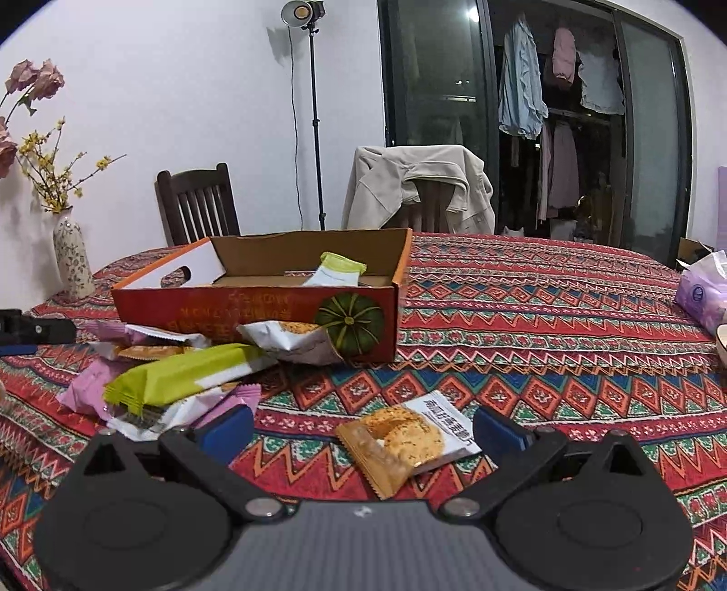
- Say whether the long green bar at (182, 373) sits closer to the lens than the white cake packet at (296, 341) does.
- yes
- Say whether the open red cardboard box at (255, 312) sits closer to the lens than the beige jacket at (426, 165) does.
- yes
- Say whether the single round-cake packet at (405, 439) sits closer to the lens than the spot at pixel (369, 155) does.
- yes
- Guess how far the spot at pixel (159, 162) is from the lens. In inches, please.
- 33.1 in
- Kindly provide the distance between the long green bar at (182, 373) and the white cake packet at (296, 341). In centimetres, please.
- 8.6 cm
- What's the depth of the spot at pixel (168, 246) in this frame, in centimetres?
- 95.2 cm
